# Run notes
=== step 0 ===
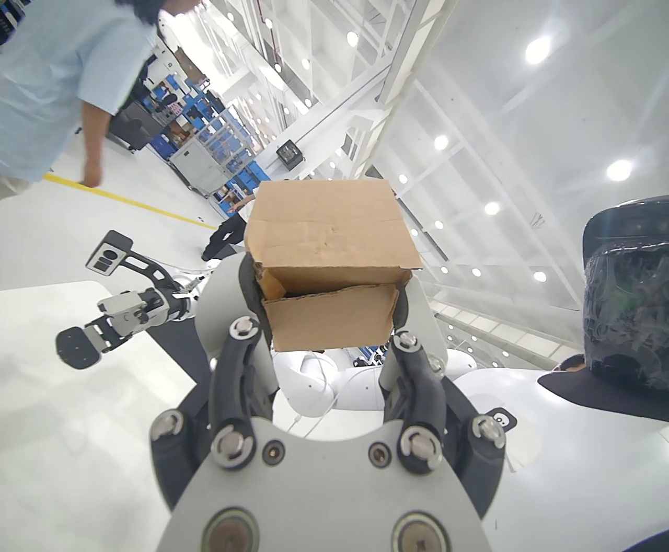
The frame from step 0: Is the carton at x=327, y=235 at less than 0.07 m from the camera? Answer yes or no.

no

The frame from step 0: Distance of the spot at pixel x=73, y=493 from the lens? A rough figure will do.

I'd estimate 0.3 m.

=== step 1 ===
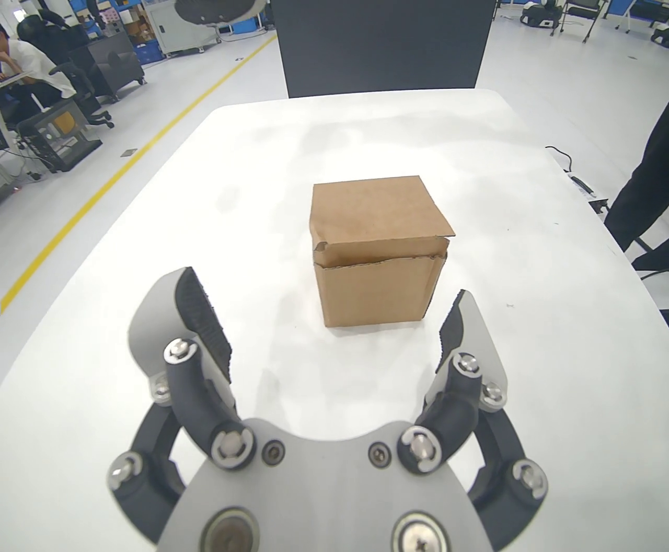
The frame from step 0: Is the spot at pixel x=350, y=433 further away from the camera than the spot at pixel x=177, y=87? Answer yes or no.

no

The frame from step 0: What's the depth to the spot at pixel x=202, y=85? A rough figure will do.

It's 5.7 m away.

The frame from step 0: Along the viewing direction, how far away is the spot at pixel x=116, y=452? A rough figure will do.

The spot at pixel x=116, y=452 sits about 0.4 m away.

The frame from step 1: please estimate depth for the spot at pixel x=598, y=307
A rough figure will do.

I'd say 0.2 m.

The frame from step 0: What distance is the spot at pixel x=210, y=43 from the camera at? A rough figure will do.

I'd estimate 5.9 m.

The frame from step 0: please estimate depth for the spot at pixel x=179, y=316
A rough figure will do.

The camera is 0.4 m from the spot at pixel x=179, y=316.

